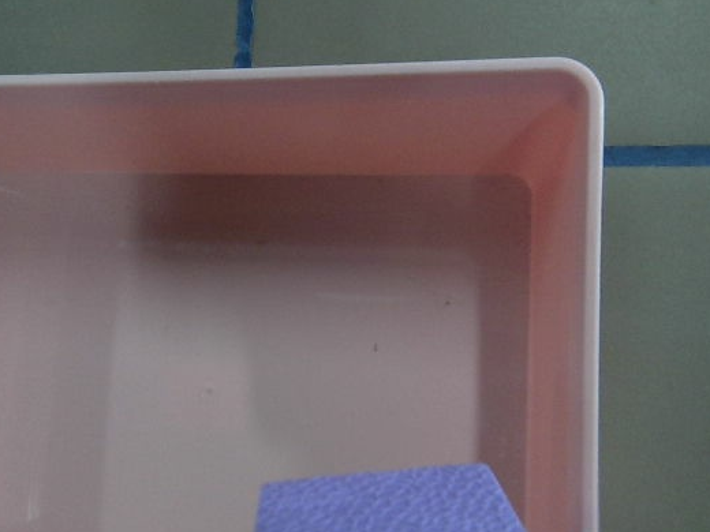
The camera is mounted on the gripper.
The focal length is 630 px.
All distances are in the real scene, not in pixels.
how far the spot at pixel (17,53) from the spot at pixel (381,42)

21.3 cm.

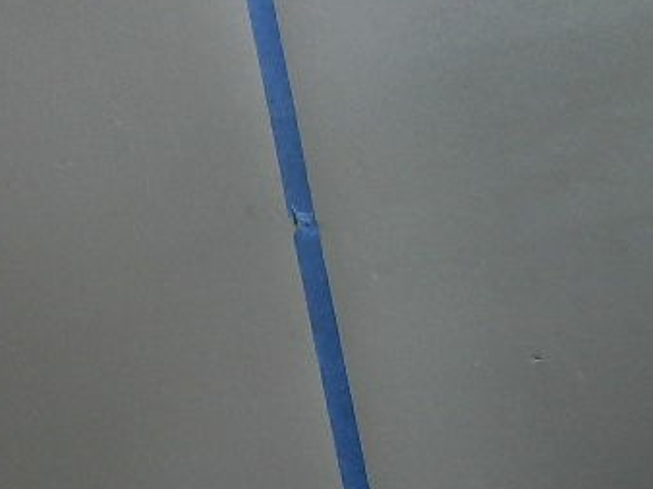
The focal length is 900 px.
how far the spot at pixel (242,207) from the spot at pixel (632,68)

15.8 cm.

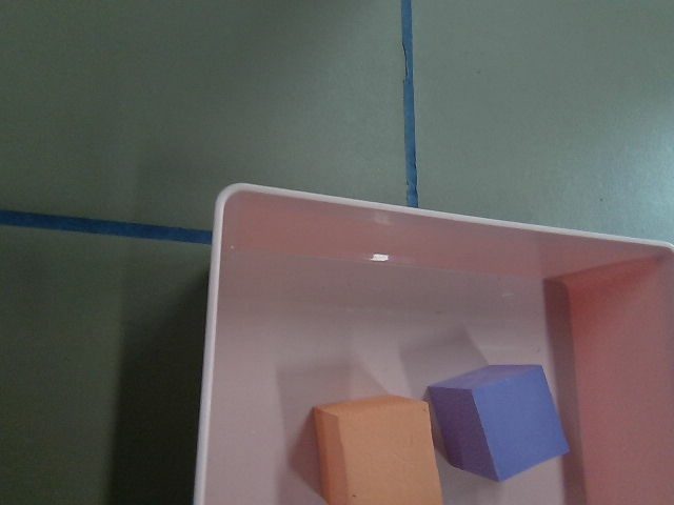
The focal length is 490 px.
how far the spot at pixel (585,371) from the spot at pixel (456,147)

22.3 cm.

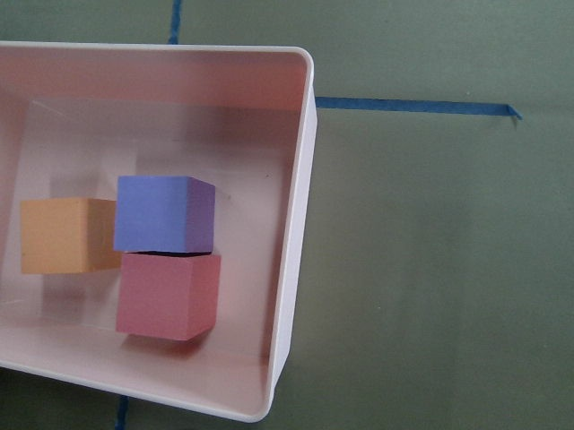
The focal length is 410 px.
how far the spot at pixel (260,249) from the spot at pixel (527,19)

29.9 cm.

